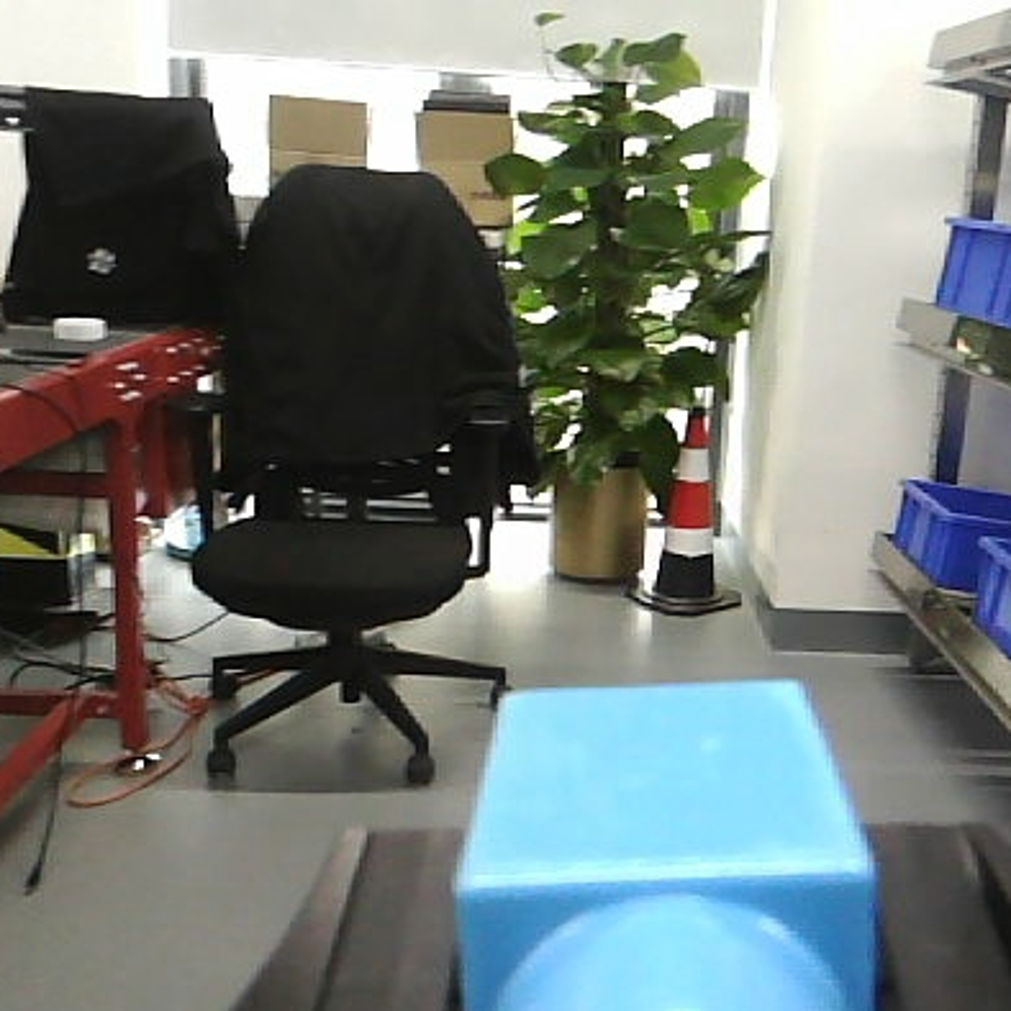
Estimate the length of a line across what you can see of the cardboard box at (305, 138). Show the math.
Real size ≈ 24.7 cm
Edges: (270, 138), (365, 138)
Size in the image = 365 - 270 = 95 px
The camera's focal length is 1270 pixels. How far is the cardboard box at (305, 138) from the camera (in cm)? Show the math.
Distance = focal length × real size / size in the image = 1270 × 24.7 / 95 = 330.2 cm
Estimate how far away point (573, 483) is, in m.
3.534
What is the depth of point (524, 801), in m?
0.092
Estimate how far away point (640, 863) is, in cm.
8.4
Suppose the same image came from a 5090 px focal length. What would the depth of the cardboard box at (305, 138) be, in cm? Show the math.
Distance = focal length × real size / size in the image = 5090 × 24.7 / 95 = 1323.4 cm
